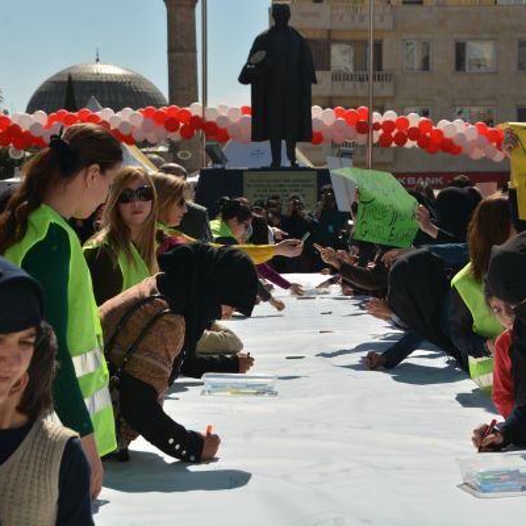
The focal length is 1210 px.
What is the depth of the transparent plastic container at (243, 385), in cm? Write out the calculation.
Edge pixels: (202, 384), (276, 384)
Actual size ≈ 34.4 cm
Apparent size = 276 − 202 = 74 px
Depth = focal length × actual size ÷ apparent size = 1210 × 34.4 ÷ 74 = 562.5 cm
